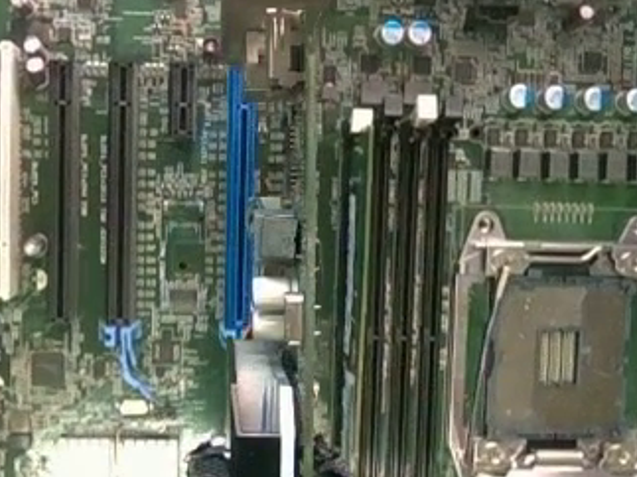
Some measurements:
- how far away is the processor socket at pixel (565, 357) from the camera in this shot
Give it in cm. Number only.
= 29.0
- How far off is the motherboard at pixel (168, 249) from whoever took this picture, in cm? Number only.
= 26.9
- Estimate the camera's range to the point at (578, 123). Give it in cm. Number only.
= 28.6
- What is the distance between the camera and the point at (125, 107), in cm? Number only.
= 25.6
